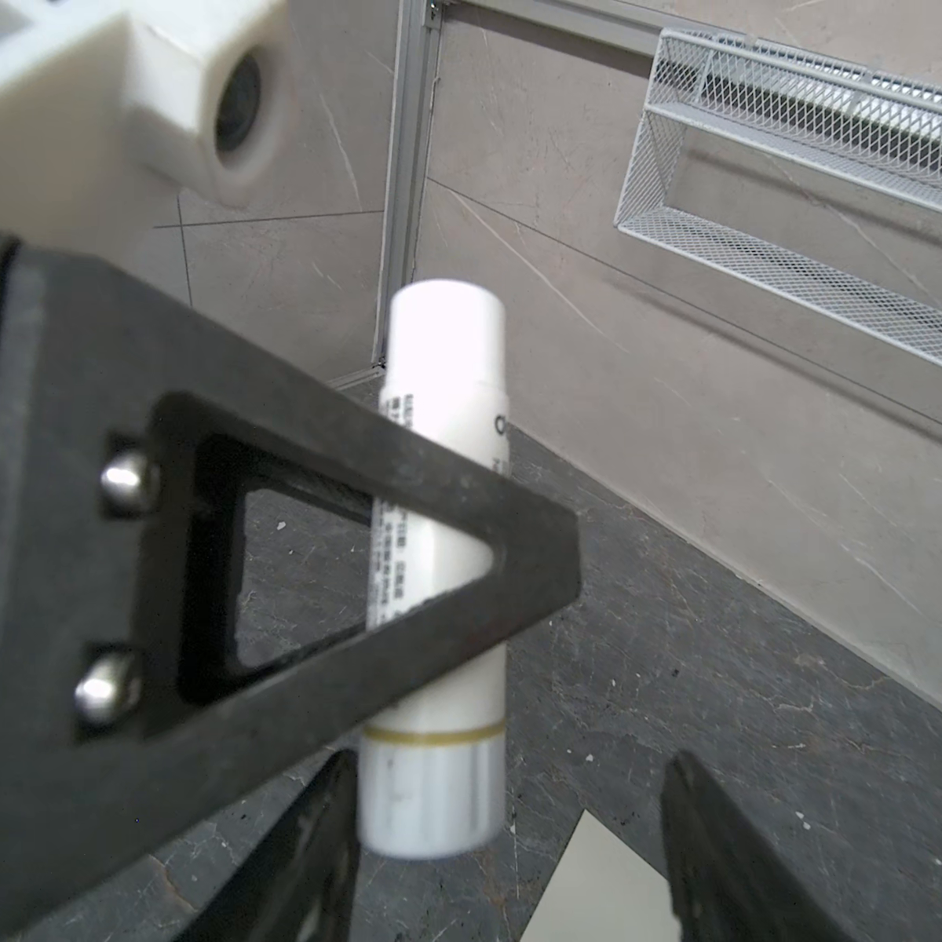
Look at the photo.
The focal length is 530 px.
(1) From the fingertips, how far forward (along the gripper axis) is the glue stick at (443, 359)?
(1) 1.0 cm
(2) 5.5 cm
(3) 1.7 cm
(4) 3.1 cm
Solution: (4)
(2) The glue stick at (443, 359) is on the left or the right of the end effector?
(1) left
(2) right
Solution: (1)
